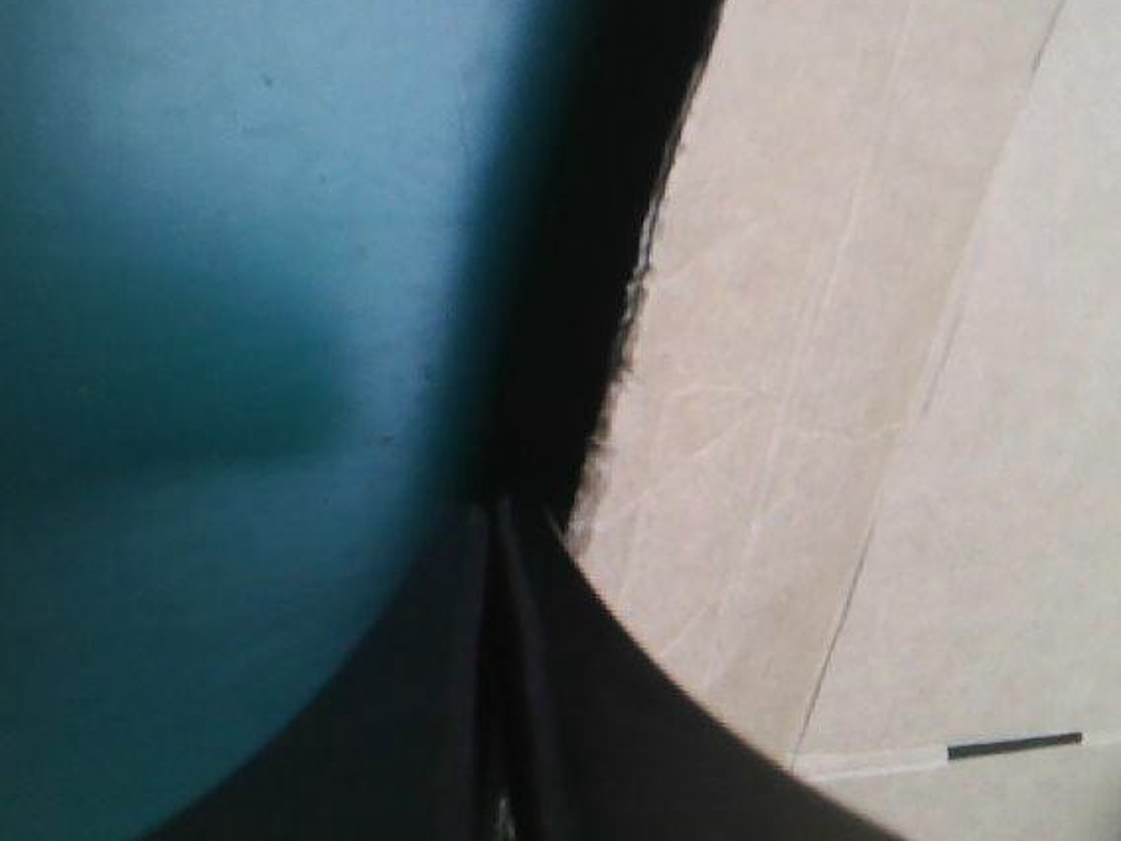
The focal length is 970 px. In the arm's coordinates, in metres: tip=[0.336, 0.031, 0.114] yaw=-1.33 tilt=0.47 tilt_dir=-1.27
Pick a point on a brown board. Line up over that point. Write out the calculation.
Brown board: at (885, 348)
Where the gripper would land: (381, 452)
Error right in the image ≈ 0.106 m
Error up in the image ≈ -0.002 m
Image right, in the arm's axes = (cos(yaw), sin(yaw)) = (cos(-1.33), sin(-1.33)) = (0.238, -0.971)
Image up, in the arm's axes = (-sin(yaw), cos(yaw)) = (0.971, 0.238)
Move = error right × image right + error up × image up = 0.106 × (0.238, -0.971) + (-0.002) × (0.971, 0.238) = (0.023, -0.103) m
New position = tip + move = (0.336, 0.031) + (0.023, -0.103) = (0.359, -0.072) m
Distance to move = √(0.023² + (-0.103)²) = 0.106 m
Lined up before moving (within 0.02 m)? 0.106 ≥ 0.02, so no
